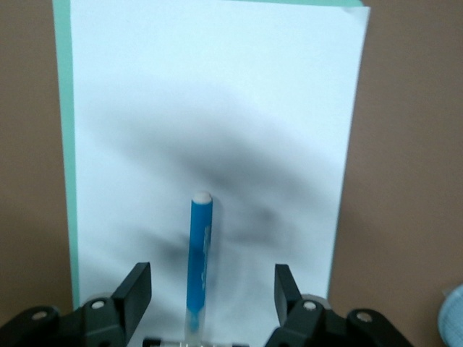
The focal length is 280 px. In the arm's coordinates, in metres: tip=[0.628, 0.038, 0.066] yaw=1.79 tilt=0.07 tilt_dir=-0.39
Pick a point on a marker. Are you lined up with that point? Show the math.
Marker: at (198, 260)
Where the gripper would land: (222, 235)
Gap right in the picture ≈ -0.018 m
Gap up in the picture ≈ -0.017 m
Picture right, in the arm's axes = (cos(yaw), sin(yaw)) = (cos(1.79), sin(1.79)) = (-0.217, 0.976)
Picture up, in the arm's axes = (-sin(yaw), cos(yaw)) = (-0.976, -0.217)
Move = gap right * picture right + gap up * picture up = -0.018 * (-0.217, 0.976) + (-0.017) * (-0.976, -0.217) = (0.020, -0.014) m
Target = tip + move = (0.628, 0.038) + (0.020, -0.014) = (0.648, 0.024) m
Length of the move = sqrt(0.020^2 + (-0.014)^2) = 0.024 m
Lined up (within 0.02 m)? 0.024 >= 0.02, so no
